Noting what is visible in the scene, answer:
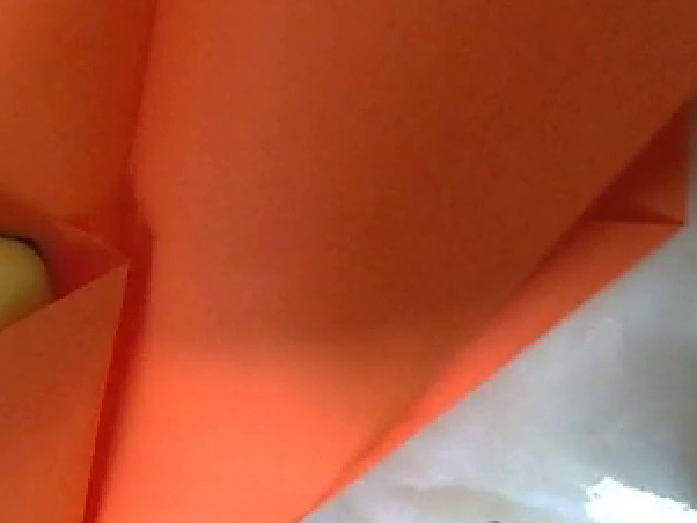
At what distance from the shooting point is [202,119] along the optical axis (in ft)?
0.324

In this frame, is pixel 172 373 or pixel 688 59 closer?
pixel 688 59

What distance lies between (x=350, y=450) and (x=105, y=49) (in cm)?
5.5

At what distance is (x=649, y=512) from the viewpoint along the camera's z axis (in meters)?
0.107

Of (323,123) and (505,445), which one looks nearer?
(323,123)

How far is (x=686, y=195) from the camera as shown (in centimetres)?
9.6

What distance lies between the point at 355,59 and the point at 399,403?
0.132 feet

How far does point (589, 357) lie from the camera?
0.355ft

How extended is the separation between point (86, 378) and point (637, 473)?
0.065 m

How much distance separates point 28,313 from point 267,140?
0.034 metres

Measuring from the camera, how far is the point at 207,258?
0.105 metres

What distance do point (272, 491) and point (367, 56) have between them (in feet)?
0.188

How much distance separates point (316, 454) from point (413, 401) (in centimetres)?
1.5

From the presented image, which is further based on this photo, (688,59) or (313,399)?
(313,399)

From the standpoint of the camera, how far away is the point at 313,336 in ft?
0.344

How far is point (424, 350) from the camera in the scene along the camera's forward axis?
10.3 cm

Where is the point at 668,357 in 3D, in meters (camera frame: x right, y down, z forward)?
(0.033, 0.010, 0.101)

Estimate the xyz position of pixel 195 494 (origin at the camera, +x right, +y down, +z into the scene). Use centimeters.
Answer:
(-2.0, 3.1, 12.0)

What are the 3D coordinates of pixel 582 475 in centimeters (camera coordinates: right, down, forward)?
(2.7, 2.5, 11.2)

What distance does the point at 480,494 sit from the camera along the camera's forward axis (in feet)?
0.409

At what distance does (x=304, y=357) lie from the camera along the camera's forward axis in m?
0.106
